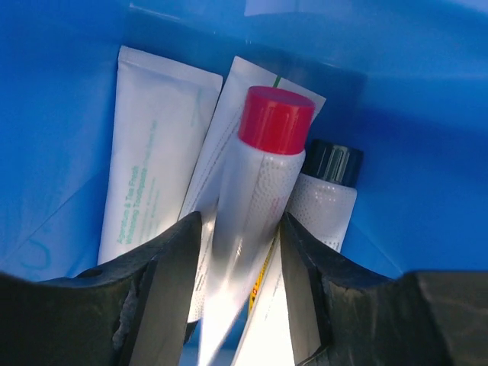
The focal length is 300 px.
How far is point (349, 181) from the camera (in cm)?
14.4
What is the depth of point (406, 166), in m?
0.123
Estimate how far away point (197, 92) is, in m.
0.148
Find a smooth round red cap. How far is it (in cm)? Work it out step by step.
Pixel: (277, 114)
Endpoints: (242, 112), (308, 129)
Size in pixels = √((308 − 242)² + (129 − 112)²) = 68 px
Real size ≈ 2.6 cm
Depth = focal length × real size / size in pixels = 300 × 2.6 / 68 = 11.5 cm
